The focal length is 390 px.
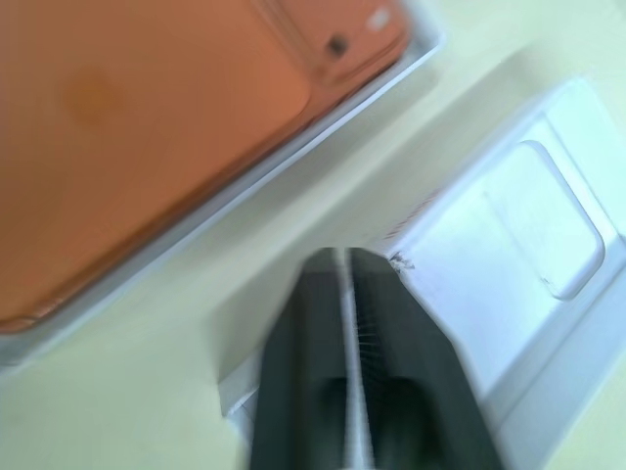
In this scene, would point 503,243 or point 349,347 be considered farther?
point 503,243

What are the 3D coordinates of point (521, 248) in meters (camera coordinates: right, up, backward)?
(0.090, -0.006, -0.162)

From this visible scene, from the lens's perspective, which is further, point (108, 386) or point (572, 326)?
point (572, 326)

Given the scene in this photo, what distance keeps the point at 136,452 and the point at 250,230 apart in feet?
0.25

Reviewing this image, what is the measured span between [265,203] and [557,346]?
0.13m

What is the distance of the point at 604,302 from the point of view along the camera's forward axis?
0.519ft

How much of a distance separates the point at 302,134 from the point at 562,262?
13.0cm

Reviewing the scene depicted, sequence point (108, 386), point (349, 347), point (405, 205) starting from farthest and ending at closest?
point (405, 205)
point (108, 386)
point (349, 347)

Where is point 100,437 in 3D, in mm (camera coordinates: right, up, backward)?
(-60, -59, -111)

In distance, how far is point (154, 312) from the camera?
0.12m

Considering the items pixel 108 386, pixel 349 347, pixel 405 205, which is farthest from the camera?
pixel 405 205

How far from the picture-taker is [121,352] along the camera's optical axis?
11.4 cm

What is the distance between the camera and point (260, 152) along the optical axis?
0.383ft

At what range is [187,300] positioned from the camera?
122 mm

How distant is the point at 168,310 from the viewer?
4.71 inches

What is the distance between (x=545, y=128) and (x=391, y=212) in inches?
3.27

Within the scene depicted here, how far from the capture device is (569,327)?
15.7 cm

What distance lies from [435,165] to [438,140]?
0.01 meters

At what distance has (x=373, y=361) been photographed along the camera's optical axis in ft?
0.21

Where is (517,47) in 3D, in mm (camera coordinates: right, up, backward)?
(97, 87, -177)

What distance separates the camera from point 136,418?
0.375ft

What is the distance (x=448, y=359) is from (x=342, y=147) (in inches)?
3.85

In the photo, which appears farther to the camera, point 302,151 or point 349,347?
point 302,151
